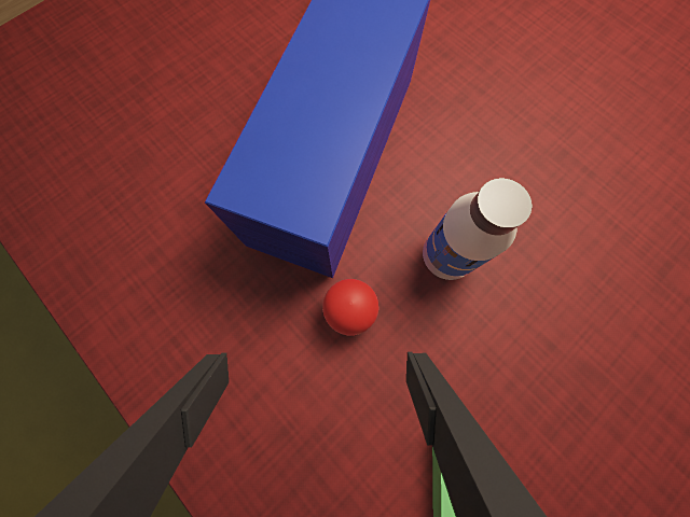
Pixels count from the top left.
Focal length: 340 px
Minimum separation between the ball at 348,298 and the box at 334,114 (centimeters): 0.9 cm
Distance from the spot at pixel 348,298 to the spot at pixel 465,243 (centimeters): 8.6 cm
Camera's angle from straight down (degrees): 15 deg
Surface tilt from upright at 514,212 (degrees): 90 deg
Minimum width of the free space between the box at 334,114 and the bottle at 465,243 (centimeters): 6.3 cm
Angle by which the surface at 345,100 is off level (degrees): 0 deg
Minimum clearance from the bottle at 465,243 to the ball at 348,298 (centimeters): 5.4 cm
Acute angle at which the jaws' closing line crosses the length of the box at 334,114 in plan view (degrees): 69 deg
